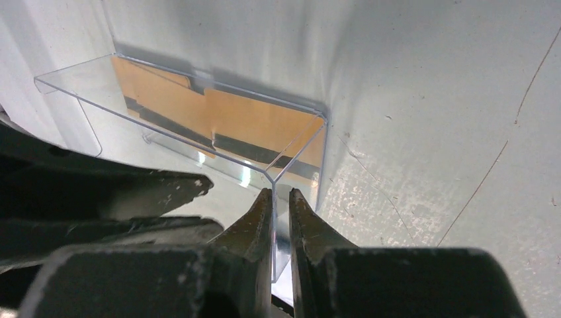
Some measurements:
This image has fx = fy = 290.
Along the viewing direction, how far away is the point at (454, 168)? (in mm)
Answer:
143
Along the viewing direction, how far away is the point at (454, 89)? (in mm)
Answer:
123
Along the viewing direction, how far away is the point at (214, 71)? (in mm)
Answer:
190
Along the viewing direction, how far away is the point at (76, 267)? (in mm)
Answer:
33
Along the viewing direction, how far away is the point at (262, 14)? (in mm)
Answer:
150
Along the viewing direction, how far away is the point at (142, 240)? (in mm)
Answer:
136
